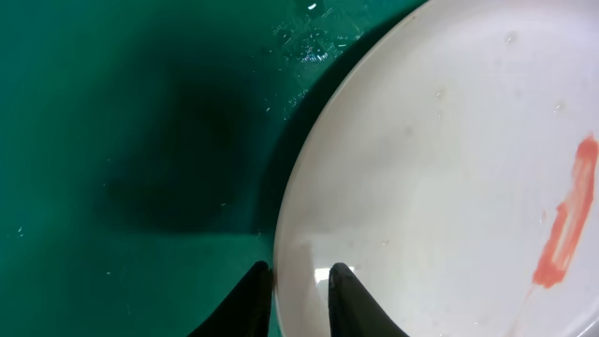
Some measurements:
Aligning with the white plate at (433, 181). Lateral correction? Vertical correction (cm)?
right: 4.8 / up: 2.1

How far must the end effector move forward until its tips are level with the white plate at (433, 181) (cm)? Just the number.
2.4

